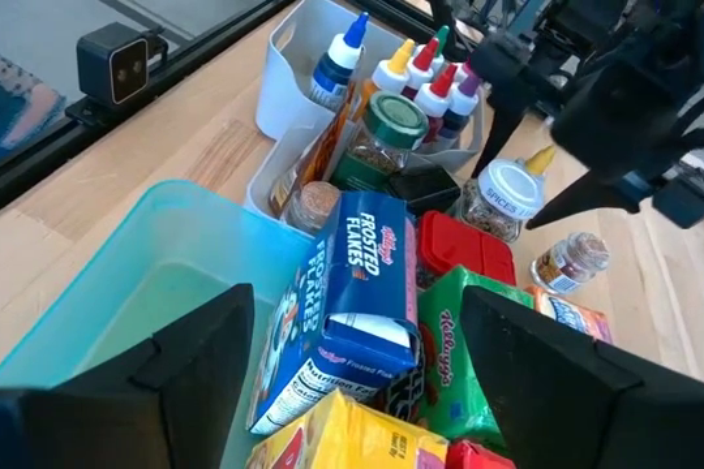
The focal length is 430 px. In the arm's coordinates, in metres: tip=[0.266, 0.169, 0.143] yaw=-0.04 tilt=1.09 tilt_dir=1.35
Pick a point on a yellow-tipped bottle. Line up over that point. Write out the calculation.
Yellow-tipped bottle: at (390, 77)
Spot straight below the gripper: (247, 446)
Error right in the image ≈ 0.065 m
Error up in the image ≈ 0.249 m
Image right, in the arm's axes = (cos(yaw), sin(yaw)) = (cos(-0.04), sin(-0.04)) = (0.999, -0.040)
Image up, in the arm's axes = (-sin(yaw), cos(yaw)) = (0.040, 0.999)
Move = error right × image right + error up × image up = 0.065 × (0.999, -0.040) + 0.249 × (0.040, 0.999) = (0.075, 0.246) m
New position = tip + move = (0.266, 0.169) + (0.075, 0.246) = (0.341, 0.415) m
Length of the move = √(0.075² + 0.246²) = 0.257 m
Lined up before moving (within 0.02 m)? 0.257 ≥ 0.02, so no
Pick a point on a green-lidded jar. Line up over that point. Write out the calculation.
Green-lidded jar: at (393, 129)
Spot straight below the gripper: (247, 446)
Error right in the image ≈ 0.054 m
Error up in the image ≈ 0.166 m
Image right, in the arm's axes = (cos(yaw), sin(yaw)) = (cos(-0.04), sin(-0.04)) = (0.999, -0.040)
Image up, in the arm's axes = (-sin(yaw), cos(yaw)) = (0.040, 0.999)
Move = error right × image right + error up × image up = 0.054 × (0.999, -0.040) + 0.166 × (0.040, 0.999) = (0.061, 0.164) m
New position = tip + move = (0.266, 0.169) + (0.061, 0.164) = (0.327, 0.333) m
Length of the move = √(0.061² + 0.164²) = 0.175 m
Lined up before moving (within 0.02 m)? 0.175 ≥ 0.02, so no
